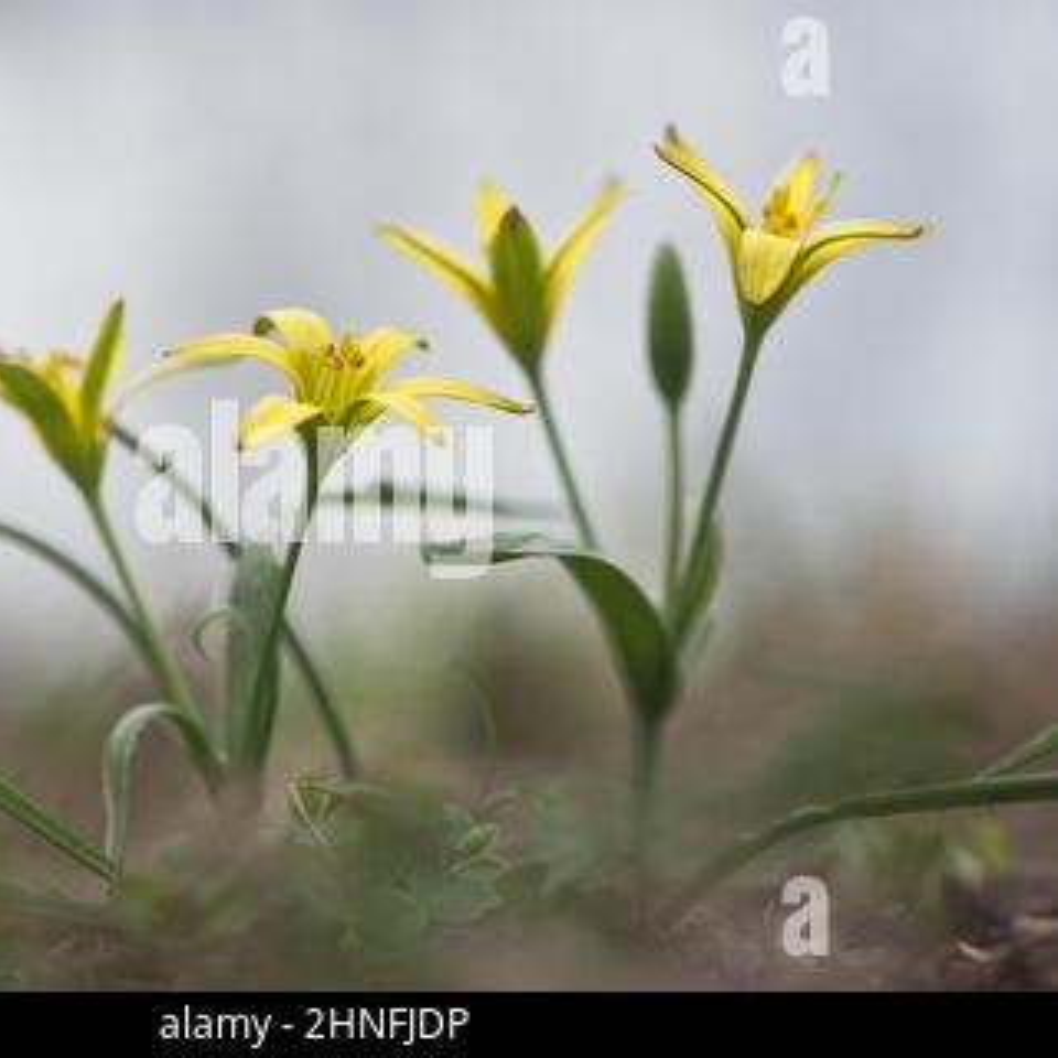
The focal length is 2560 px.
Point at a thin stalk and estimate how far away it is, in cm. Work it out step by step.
Pixel: (289, 629)
Edge pixels: (120, 424), (358, 772)
Apparent size = sqrt((358 - 120)^2 + (772 - 424)^2) = 422 px
Real size ≈ 3.4 cm
Distance from the camera = focal length * real size / apparent size = 2560 * 3.4 / 422 = 20.6 cm
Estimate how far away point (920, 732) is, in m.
0.226
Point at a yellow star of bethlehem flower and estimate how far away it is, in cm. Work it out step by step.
Pixel: (332, 375)
Edge pixels: (166, 352), (527, 408)
Apparent size = sqrt((527 - 166)^2 + (408 - 352)^2) = 365 px
Real size ≈ 2.7 cm
Distance from the camera = focal length * real size / apparent size = 2560 * 2.7 / 365 = 18.9 cm
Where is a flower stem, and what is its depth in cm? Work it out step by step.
Pixel: (279, 623)
Edge pixels: (252, 798), (315, 438)
Apparent size = sqrt((315 - 252)^2 + (798 - 438)^2) = 365 px
Real size ≈ 2.9 cm
Distance from the camera = focal length * real size / apparent size = 2560 * 2.9 / 365 = 20.3 cm
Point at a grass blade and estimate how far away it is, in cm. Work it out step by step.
Pixel: (123, 765)
Edge pixels: (104, 848), (166, 705)
Apparent size = sqrt((166 - 104)^2 + (848 - 705)^2) = 156 px
Real size ≈ 1.1 cm
Distance from the camera = focal length * real size / apparent size = 2560 * 1.1 / 156 = 18.1 cm
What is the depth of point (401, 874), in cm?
18.0
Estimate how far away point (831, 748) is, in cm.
23.1
